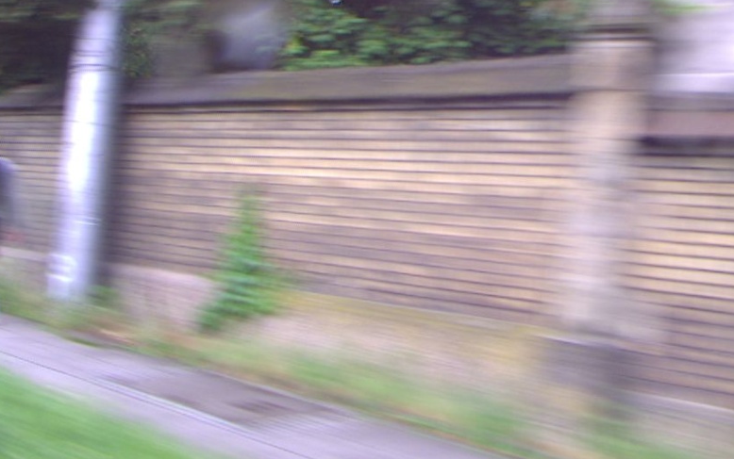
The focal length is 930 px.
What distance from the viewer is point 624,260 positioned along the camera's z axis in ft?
19.4

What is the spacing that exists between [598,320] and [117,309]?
538 centimetres

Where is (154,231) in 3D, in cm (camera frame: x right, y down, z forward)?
(-204, 3, 963)

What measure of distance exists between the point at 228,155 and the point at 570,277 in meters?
3.99

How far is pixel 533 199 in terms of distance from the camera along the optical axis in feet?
21.4

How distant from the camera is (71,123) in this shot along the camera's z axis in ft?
35.3

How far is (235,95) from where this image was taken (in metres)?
8.81

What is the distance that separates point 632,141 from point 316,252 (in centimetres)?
307

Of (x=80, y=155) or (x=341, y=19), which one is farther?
(x=341, y=19)

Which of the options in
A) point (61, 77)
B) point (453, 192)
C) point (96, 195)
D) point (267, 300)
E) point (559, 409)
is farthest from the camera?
point (61, 77)

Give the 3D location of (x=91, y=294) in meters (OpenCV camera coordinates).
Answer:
(-2.59, 0.60, 9.49)

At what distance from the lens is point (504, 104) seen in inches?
264

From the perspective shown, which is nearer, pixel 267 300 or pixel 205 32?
pixel 267 300

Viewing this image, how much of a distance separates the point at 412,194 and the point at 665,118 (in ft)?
7.16

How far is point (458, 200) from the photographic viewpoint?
7000 millimetres

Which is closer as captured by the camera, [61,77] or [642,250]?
[642,250]

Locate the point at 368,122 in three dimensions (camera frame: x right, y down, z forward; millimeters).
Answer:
(31, -837, 7690)

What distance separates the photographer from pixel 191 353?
825 cm

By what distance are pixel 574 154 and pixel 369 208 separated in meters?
1.96

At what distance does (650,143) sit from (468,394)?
6.98 ft

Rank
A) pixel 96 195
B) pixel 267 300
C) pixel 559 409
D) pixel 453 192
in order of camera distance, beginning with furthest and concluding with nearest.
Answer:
1. pixel 96 195
2. pixel 267 300
3. pixel 453 192
4. pixel 559 409

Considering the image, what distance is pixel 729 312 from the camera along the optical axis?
5.38 meters

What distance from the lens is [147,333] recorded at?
29.5 ft
